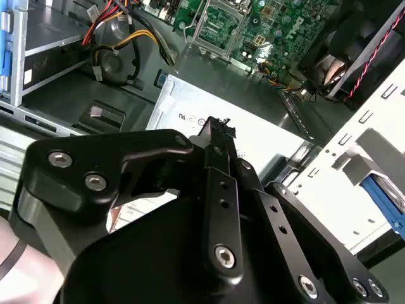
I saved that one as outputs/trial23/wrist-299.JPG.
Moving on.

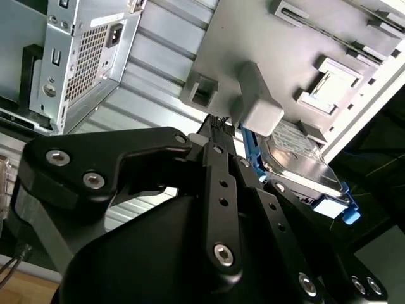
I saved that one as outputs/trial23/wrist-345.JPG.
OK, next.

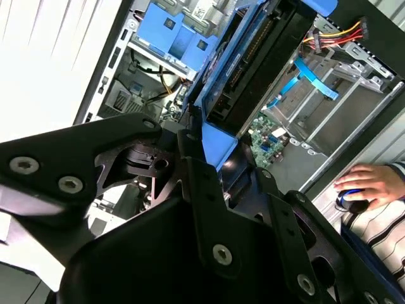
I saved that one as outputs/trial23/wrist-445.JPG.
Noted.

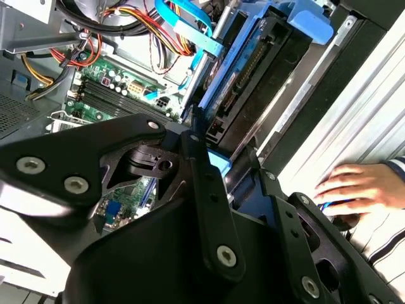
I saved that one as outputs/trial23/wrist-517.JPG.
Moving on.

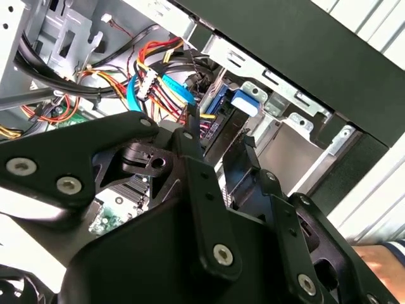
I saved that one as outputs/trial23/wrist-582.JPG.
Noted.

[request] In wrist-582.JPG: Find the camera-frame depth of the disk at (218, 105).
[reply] 166mm
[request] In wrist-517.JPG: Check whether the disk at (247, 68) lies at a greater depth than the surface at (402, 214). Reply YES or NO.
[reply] NO
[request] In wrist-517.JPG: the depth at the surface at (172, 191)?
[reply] 101mm
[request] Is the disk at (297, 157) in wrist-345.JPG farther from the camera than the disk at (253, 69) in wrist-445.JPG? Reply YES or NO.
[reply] YES
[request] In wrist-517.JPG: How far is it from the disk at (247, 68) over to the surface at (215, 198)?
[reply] 76mm
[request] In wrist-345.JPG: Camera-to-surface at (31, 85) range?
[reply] 181mm
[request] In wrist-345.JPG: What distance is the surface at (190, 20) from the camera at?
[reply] 302mm
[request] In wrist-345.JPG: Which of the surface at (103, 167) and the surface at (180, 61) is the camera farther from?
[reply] The surface at (180, 61)
